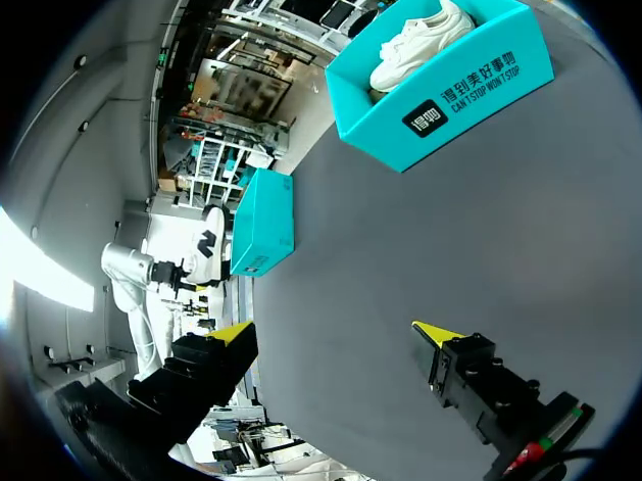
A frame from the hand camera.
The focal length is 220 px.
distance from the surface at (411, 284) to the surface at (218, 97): 232.2 inches
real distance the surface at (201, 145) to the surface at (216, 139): 11.5 inches
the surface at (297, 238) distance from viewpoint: 26.5 inches
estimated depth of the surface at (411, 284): 12.3 inches
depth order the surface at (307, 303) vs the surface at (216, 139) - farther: the surface at (216, 139)
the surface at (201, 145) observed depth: 111.9 inches
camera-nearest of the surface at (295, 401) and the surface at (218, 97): the surface at (295, 401)
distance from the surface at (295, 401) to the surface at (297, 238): 21.7 inches
